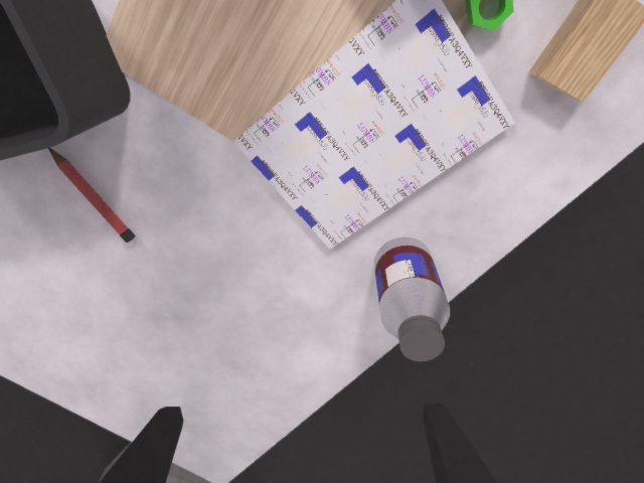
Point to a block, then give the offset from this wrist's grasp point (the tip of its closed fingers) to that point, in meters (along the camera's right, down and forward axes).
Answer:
(588, 44), offset (0.179, -0.179, 0.152)

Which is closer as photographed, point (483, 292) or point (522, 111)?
point (522, 111)

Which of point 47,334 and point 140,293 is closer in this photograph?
point 140,293

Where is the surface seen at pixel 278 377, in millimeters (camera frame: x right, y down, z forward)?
(-47, 145, 464)

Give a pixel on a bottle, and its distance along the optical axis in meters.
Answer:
(412, 298), 0.308 meters

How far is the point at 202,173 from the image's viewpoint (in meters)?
0.36

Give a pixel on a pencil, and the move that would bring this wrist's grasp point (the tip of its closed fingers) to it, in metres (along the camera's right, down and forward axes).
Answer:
(92, 196), offset (-0.185, -0.088, 0.232)

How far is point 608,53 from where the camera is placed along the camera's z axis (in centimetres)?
28.5

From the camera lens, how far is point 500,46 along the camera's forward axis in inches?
12.00

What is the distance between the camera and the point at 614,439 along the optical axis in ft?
4.49

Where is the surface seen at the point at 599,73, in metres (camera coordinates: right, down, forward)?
(0.185, -0.112, 0.291)

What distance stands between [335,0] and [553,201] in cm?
23.1

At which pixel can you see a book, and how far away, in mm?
[376, 120], 322 mm

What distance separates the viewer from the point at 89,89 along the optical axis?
0.28 m

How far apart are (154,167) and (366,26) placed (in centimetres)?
19.8

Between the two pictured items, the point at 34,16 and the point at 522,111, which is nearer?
the point at 34,16

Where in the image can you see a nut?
(493, 21)

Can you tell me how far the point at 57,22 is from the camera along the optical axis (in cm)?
26.1

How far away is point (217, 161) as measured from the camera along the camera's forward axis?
1.159 ft

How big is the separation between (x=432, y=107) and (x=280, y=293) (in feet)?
0.69

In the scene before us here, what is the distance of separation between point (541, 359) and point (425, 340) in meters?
1.12

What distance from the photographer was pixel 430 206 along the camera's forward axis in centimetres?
36.4
